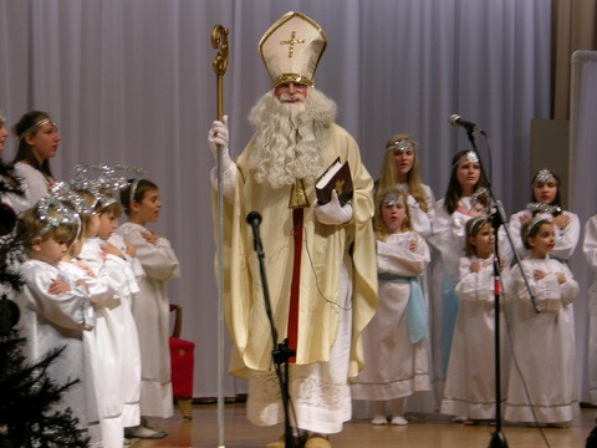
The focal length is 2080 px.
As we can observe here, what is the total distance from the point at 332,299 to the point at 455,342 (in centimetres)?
302

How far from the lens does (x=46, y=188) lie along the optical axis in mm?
12109

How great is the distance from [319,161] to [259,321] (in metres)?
1.00

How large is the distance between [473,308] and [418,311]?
387mm

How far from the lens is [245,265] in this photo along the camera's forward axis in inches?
486

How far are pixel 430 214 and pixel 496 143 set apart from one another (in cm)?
363

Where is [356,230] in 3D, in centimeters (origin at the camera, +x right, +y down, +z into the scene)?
(35, 4, 1240)

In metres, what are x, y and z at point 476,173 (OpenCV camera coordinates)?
(1.33, -0.38, 15.44)

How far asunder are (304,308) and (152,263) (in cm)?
189

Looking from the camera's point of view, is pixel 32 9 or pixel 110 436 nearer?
pixel 110 436

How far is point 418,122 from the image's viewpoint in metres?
18.6

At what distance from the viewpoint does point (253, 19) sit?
17.8 meters

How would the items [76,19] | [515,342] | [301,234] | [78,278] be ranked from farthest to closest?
[76,19]
[515,342]
[301,234]
[78,278]

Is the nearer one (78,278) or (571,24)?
(78,278)

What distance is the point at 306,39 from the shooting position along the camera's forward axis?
1240 centimetres

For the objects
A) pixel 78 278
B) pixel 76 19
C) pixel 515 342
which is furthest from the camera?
pixel 76 19

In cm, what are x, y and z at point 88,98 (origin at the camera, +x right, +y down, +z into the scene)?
(-175, -104, 1734)

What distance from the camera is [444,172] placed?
60.9 ft

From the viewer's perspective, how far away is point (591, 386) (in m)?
15.2

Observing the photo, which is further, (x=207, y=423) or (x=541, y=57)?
(x=541, y=57)

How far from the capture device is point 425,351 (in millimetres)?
14822

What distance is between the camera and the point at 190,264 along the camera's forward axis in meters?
17.6

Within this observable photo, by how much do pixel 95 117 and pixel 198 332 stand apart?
79.2 inches
